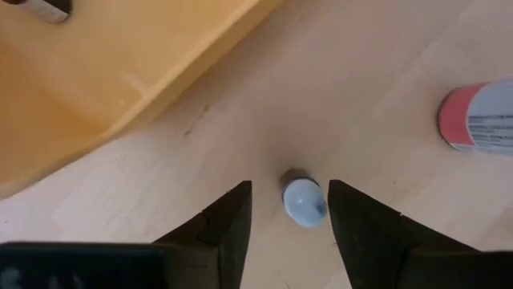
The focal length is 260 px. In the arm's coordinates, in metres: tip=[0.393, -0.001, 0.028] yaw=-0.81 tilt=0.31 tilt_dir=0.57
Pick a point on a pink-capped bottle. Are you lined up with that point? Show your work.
Pink-capped bottle: pixel (477, 116)
Where the gripper would land: (280, 189)
Gap right in the image ≈ 0.089 m
Gap up in the image ≈ 0.033 m
Image right, in the arm's axes = (cos(yaw), sin(yaw)) = (cos(-0.81), sin(-0.81)) = (0.689, -0.724)
Image up, in the arm's axes = (-sin(yaw), cos(yaw)) = (0.724, 0.689)
Move = gap right × image right + gap up × image up = 0.089 × (0.689, -0.724) + 0.033 × (0.724, 0.689) = (0.085, -0.042) m
New position = tip + move = (0.393, -0.001) + (0.085, -0.042) = (0.478, -0.043) m
Distance to move = √(0.085² + (-0.042)²) = 0.095 m
Lined up (within 0.02 m)? 0.095 ≥ 0.02, so no
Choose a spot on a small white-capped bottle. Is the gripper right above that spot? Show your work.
Small white-capped bottle: pixel (303, 200)
Where the gripper would land: (280, 189)
Gap right in the image ≈ 0.009 m
Gap up in the image ≈ -0.003 m
Image right, in the arm's axes = (cos(yaw), sin(yaw)) = (cos(-0.81), sin(-0.81)) = (0.689, -0.724)
Image up, in the arm's axes = (-sin(yaw), cos(yaw)) = (0.724, 0.689)
Move = gap right × image right + gap up × image up = 0.009 × (0.689, -0.724) + (-0.003) × (0.724, 0.689) = (0.004, -0.009) m
New position = tip + move = (0.393, -0.001) + (0.004, -0.009) = (0.397, -0.010) m
Distance to move = √(0.004² + (-0.009)²) = 0.010 m
Lined up (within 0.02 m)? 0.010 < 0.02, so yes
